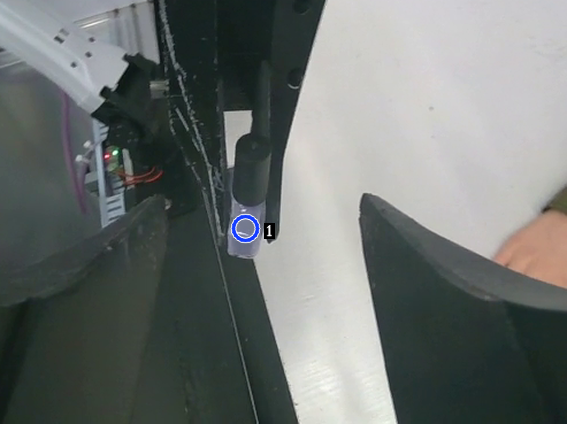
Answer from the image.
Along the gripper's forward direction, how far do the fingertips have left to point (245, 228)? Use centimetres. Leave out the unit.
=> 2.0
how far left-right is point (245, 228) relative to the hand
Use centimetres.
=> left 0.8
